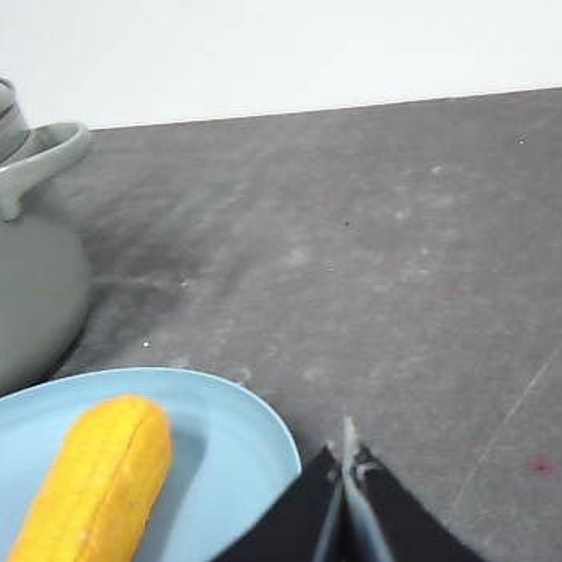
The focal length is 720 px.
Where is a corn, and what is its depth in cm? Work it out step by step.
Location: (95, 495)
Opposite edges: (40, 486), (144, 530)
Size in pixels = sqrt((144 - 40)**2 + (530 - 486)**2) = 113 px
Actual size ~ 4.2 cm
Distance = focal length * actual size / size in pixels = 720 * 4.2 / 113 = 26.8 cm
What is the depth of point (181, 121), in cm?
80.7
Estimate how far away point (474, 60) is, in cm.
70.5
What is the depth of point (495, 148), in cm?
59.3
